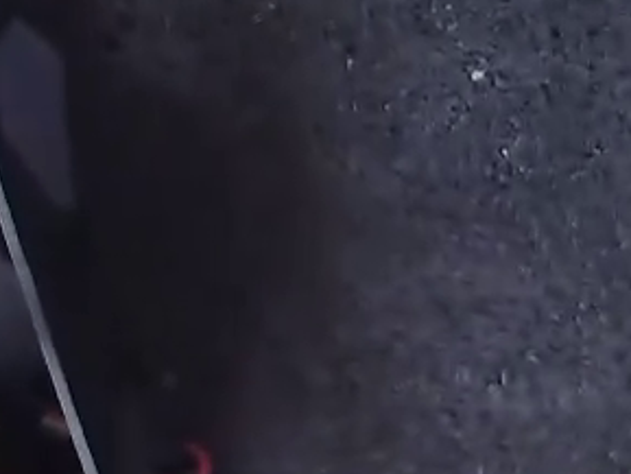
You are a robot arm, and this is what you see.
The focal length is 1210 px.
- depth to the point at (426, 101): 14.3 centimeters
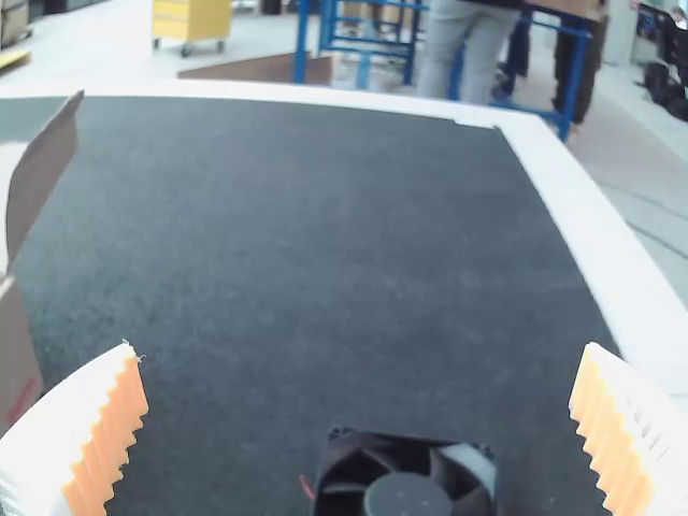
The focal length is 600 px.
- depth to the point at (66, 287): 43.9 centimeters
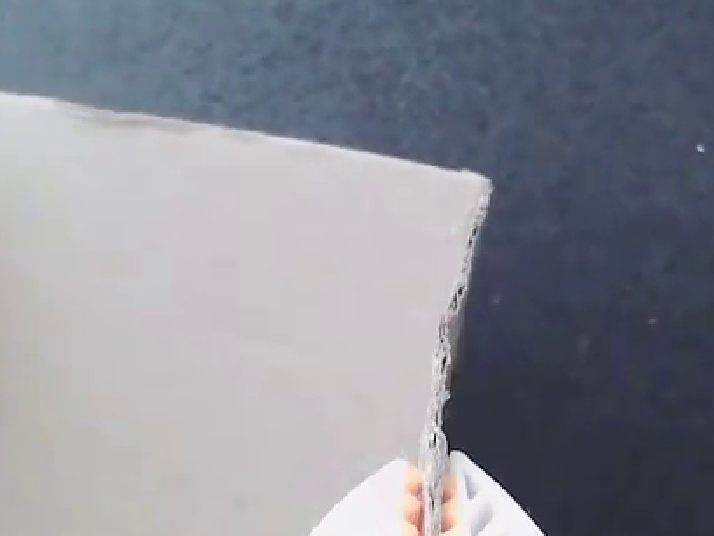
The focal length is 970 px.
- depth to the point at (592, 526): 26.3 centimeters
